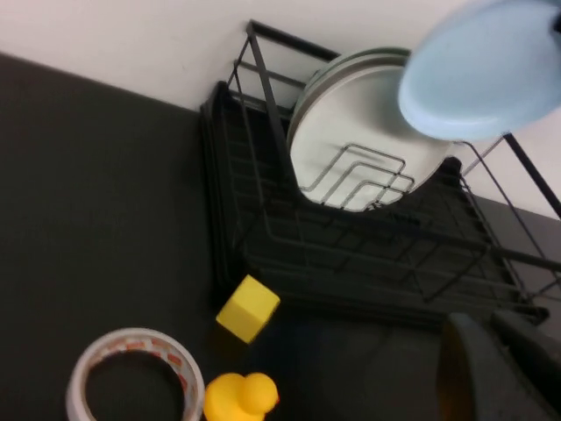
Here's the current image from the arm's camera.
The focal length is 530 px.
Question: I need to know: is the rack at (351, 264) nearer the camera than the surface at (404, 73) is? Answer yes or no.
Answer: No.

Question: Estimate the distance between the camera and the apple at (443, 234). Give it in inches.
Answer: Apple not found.

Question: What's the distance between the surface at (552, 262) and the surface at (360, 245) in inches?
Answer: 8.0

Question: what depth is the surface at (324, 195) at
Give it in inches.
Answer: 24.5

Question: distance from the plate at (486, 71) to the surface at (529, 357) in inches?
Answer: 18.8

